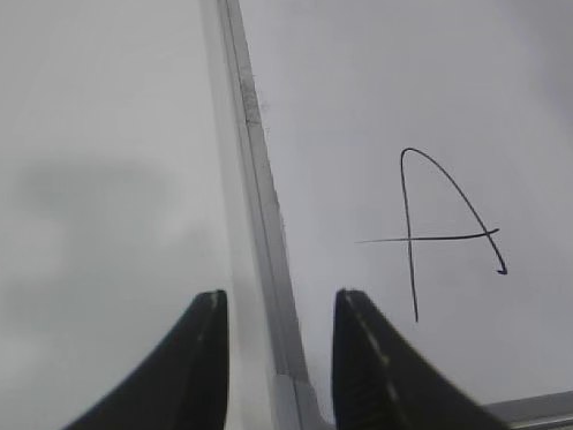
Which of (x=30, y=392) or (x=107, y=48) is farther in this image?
(x=107, y=48)

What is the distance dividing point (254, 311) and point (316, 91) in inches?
7.14

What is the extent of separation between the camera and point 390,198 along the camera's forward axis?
1.207ft

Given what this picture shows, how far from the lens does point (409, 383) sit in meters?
0.08

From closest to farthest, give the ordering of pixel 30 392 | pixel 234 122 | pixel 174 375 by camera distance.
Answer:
pixel 174 375 → pixel 30 392 → pixel 234 122

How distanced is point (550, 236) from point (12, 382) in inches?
12.52

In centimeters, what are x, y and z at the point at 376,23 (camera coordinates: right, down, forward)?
(7.5, -15.9, 46.7)

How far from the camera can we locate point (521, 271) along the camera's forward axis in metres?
0.34

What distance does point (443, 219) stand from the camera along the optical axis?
35.9 centimetres

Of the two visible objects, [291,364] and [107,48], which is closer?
[291,364]

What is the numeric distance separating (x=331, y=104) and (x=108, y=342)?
0.735ft

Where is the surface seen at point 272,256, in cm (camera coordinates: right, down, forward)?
(-0.8, 2.5, 34.3)

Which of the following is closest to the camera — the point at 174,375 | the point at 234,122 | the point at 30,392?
the point at 174,375

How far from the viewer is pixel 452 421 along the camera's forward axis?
0.07 metres

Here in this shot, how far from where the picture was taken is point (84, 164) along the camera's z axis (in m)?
0.39

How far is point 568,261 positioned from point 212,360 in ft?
1.01

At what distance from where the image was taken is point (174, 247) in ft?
1.14

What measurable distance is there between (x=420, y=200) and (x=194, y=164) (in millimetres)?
152

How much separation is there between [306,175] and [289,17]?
0.17m

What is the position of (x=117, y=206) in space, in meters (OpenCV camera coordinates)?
(-0.110, -0.005, 0.365)

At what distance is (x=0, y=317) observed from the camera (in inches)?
12.70

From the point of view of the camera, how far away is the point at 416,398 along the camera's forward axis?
8.0cm

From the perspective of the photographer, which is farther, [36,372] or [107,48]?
[107,48]
